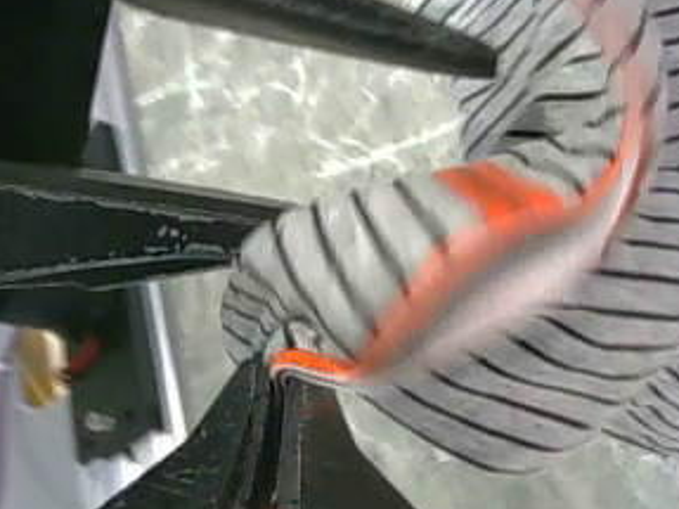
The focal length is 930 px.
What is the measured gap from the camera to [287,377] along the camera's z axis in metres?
0.133

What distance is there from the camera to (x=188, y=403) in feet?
1.529

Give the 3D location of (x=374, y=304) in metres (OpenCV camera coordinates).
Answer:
(0.005, 0.007, 0.129)

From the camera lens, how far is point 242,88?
19.11 inches

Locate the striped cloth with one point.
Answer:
[677,62]

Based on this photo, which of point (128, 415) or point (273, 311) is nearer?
point (273, 311)

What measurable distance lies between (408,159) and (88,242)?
0.275 meters

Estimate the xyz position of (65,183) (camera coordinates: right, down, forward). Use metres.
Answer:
(-0.038, -0.010, 0.128)

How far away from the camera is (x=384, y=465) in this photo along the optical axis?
0.370 metres

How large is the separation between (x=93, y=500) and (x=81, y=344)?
87 millimetres

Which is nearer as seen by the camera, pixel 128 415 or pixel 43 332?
pixel 128 415

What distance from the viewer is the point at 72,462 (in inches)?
20.62

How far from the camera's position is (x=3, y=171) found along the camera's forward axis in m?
0.126

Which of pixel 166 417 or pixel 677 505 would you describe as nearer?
pixel 677 505

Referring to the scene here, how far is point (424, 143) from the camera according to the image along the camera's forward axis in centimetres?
39.0

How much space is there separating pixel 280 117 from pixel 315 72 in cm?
2.9

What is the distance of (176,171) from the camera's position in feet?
1.683

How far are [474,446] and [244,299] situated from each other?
42 mm
